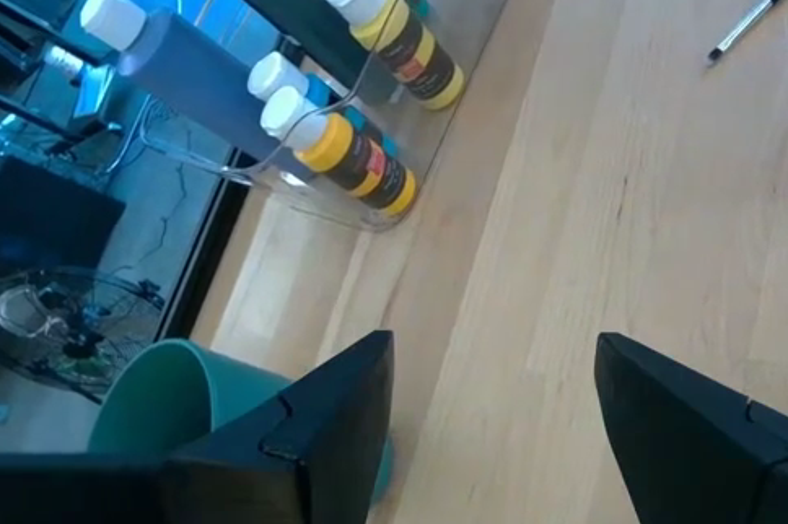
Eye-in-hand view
<question>Looking at the gripper, is the bottle at (391, 31) off to its left or its right?</question>
<answer>left</answer>
<question>Would the gripper have to move left or right to meet the teal cup?</question>
<answer>left</answer>
<question>how much further does the gripper need to advance to be level with the bottle at (391, 31)
Measure in inches.</question>
<answer>8.6 inches</answer>
